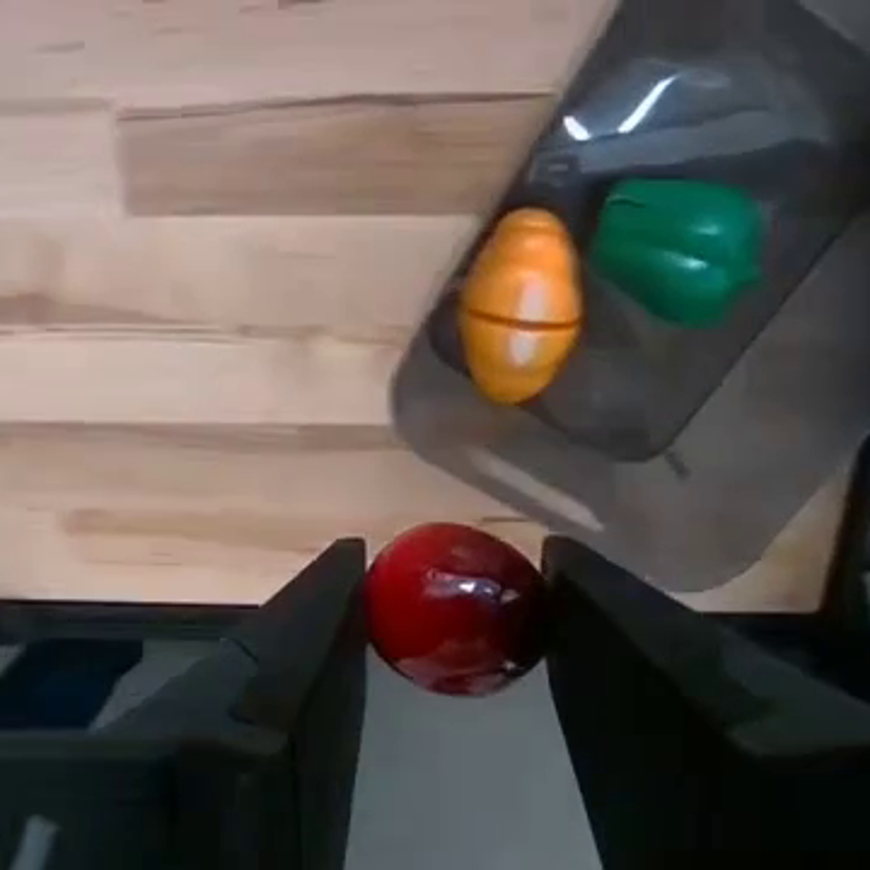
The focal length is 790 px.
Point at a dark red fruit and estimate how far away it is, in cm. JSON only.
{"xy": [453, 607], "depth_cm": 9.4}
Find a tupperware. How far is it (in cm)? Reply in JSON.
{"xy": [810, 317], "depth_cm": 31.6}
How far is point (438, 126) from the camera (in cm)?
29.4
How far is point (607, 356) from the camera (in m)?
0.327
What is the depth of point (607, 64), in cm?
28.3
